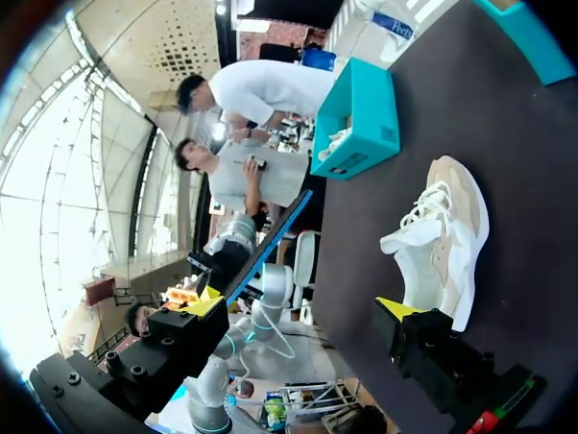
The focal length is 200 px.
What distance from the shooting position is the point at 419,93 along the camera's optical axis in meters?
0.35

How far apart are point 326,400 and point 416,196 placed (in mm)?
2135

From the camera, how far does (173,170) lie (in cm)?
617.8

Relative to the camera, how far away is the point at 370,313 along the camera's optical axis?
0.47 meters

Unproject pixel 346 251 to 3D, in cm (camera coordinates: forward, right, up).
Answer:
(69.1, 20.3, -12.0)

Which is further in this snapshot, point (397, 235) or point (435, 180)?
point (435, 180)

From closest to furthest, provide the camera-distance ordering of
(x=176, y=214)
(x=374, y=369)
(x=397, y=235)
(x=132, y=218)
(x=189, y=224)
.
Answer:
(x=397, y=235) < (x=374, y=369) < (x=132, y=218) < (x=176, y=214) < (x=189, y=224)

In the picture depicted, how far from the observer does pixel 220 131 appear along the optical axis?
668.3 cm

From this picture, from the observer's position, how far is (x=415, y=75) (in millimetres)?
351

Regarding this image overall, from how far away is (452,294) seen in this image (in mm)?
179

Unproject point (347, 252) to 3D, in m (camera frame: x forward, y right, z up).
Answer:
(0.682, 0.204, -0.123)

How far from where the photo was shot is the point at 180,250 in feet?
22.18

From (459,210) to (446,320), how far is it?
0.23 metres

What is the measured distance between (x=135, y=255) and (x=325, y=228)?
21.638ft

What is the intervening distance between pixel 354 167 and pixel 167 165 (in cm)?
716.1

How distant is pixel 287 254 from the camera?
1.57 metres

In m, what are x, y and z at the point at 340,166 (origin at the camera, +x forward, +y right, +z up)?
(0.629, 0.165, 0.165)

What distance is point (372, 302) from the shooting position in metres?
0.47

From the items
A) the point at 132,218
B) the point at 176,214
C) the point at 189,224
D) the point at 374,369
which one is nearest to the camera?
the point at 374,369

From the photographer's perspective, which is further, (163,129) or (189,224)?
(189,224)

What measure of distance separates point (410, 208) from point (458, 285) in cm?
24.0

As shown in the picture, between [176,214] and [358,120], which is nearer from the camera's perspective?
[358,120]

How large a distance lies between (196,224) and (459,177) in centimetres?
791.9
